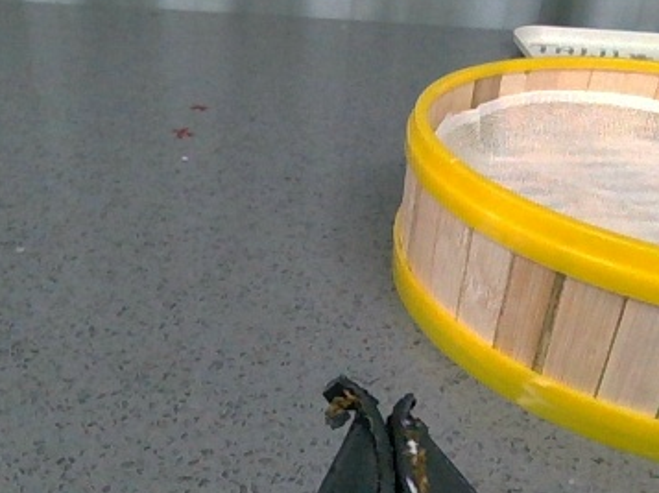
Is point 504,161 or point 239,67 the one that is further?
point 239,67

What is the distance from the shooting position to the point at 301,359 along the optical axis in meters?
0.254

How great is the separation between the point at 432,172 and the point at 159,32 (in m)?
0.486

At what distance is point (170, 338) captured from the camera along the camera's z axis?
259 mm

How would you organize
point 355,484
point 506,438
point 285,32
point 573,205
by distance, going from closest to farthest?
point 355,484 → point 506,438 → point 573,205 → point 285,32

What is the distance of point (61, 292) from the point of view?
0.281 meters

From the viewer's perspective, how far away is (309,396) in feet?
0.775

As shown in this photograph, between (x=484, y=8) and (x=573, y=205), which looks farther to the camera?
(x=484, y=8)

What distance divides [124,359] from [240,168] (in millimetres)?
172

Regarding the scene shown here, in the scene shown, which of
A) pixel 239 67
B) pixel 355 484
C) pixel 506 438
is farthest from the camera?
pixel 239 67

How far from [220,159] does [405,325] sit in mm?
176

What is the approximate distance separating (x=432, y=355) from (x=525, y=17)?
56.3 cm

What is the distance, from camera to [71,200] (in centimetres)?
35.2

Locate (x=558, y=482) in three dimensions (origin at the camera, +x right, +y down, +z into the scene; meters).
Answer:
(0.066, 0.068, 0.210)

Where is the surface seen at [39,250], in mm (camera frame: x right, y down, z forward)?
(-123, 2, 309)

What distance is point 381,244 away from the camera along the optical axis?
33.1 cm

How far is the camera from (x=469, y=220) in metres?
0.236

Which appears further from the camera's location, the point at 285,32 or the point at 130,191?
the point at 285,32

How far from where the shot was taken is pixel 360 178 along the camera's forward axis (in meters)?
0.395

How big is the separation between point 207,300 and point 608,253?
0.147m

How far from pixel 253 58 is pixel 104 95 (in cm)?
15.1

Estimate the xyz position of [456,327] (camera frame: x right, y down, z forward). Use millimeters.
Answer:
(43, 28, 252)

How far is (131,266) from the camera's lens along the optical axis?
30.1 cm
